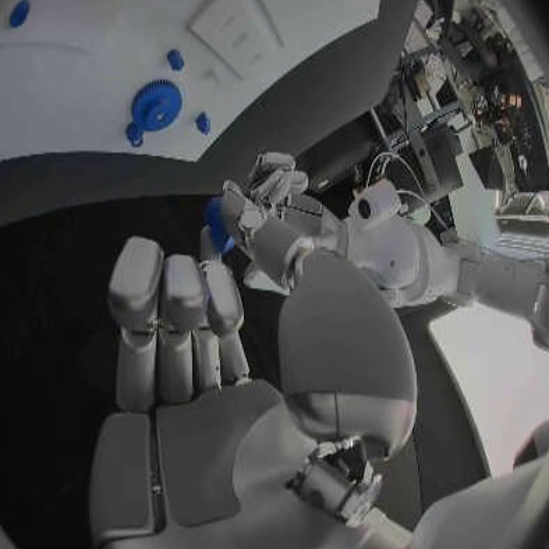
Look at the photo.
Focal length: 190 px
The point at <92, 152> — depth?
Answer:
About 0.145 metres.
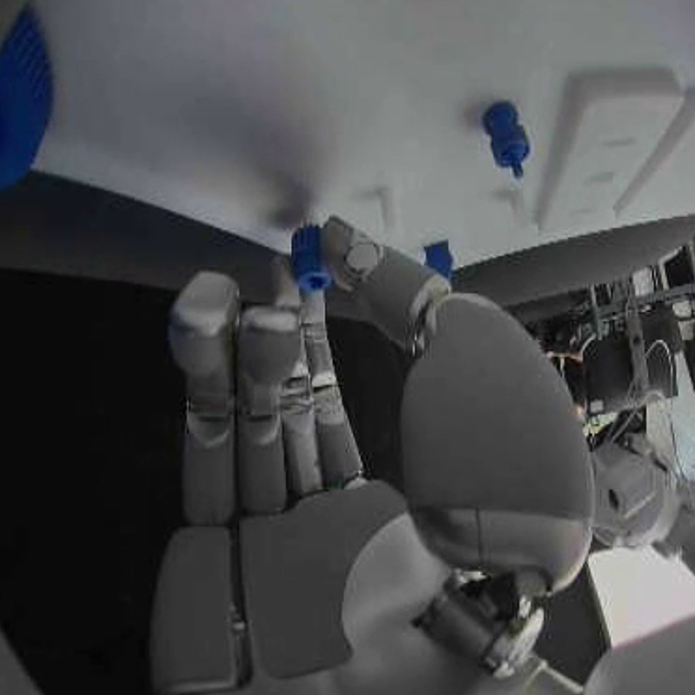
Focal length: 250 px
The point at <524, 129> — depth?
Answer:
About 0.061 metres.
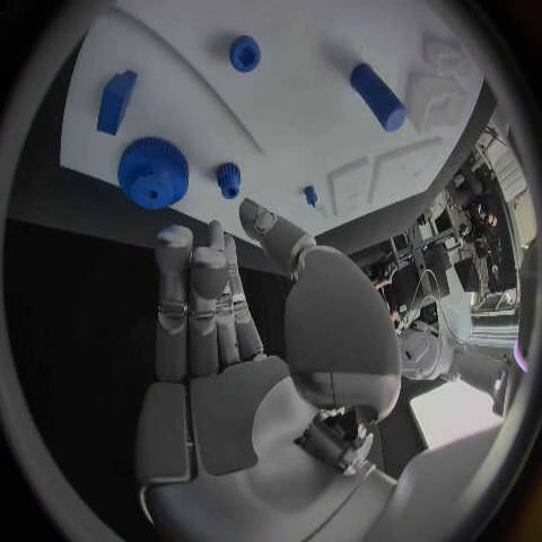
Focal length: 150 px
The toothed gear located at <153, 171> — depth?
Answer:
About 0.083 metres.
